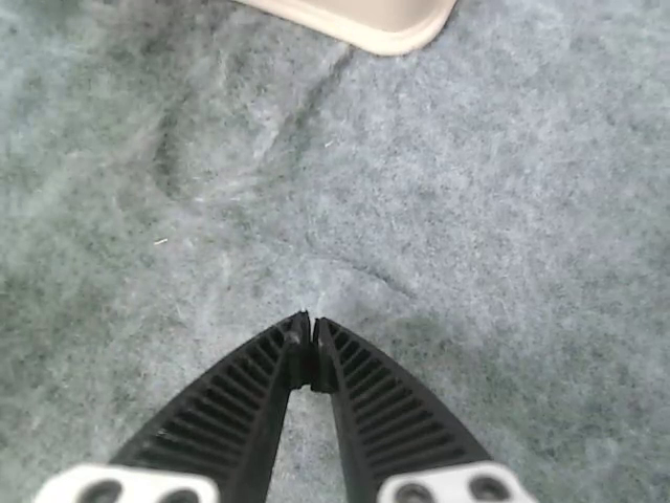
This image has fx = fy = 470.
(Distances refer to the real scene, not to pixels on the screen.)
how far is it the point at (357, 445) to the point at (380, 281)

Around 0.064 meters

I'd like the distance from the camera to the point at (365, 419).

Around 0.091 meters

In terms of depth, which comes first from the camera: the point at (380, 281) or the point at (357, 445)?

The point at (357, 445)

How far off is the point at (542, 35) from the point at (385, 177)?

Around 0.069 meters

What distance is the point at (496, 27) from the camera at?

Around 0.156 meters

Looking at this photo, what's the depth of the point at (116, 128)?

Around 0.167 meters

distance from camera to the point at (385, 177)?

Around 0.150 meters

